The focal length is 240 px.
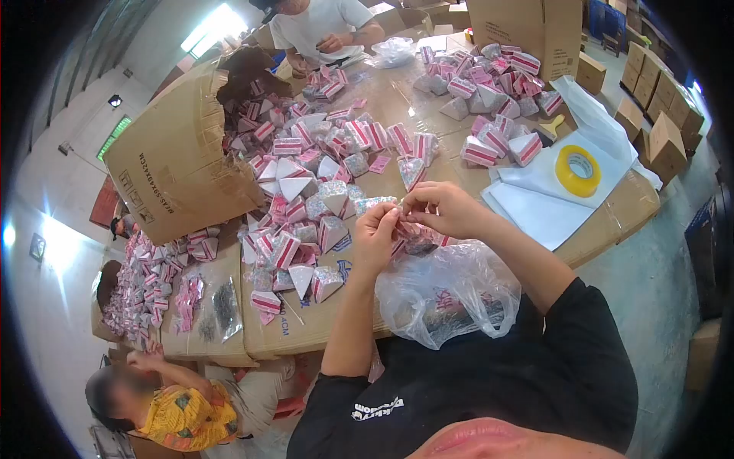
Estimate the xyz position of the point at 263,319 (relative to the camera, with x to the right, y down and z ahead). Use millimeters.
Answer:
(-324, 226, 620)

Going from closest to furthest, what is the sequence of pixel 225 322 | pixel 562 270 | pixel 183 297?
pixel 562 270 → pixel 225 322 → pixel 183 297

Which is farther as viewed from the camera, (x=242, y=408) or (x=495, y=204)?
(x=242, y=408)

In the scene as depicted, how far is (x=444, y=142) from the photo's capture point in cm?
61.1

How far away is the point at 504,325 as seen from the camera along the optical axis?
0.31 metres

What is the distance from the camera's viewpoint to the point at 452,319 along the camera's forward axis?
0.41m

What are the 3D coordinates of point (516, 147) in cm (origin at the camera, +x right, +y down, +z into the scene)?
(34.8, -23.0, 45.6)

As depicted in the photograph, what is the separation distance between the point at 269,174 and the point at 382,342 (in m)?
0.61

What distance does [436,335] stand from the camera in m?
0.41

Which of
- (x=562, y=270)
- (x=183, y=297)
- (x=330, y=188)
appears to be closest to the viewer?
(x=562, y=270)

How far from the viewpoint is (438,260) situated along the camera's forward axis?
15.70 inches

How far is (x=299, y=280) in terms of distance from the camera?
55.8cm

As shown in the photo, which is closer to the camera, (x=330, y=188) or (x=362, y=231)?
(x=362, y=231)

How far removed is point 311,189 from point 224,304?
514 mm

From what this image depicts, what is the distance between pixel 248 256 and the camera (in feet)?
2.15

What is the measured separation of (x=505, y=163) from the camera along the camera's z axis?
20.48 inches

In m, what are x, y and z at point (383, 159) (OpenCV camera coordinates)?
(0.033, -0.242, 0.655)

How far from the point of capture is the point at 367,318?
1.291 feet

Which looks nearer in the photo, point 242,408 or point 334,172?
point 334,172

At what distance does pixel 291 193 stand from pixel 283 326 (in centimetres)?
36.3

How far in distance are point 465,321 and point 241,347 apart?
2.202ft

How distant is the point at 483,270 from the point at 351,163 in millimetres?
446

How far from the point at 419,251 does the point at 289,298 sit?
38.1 centimetres
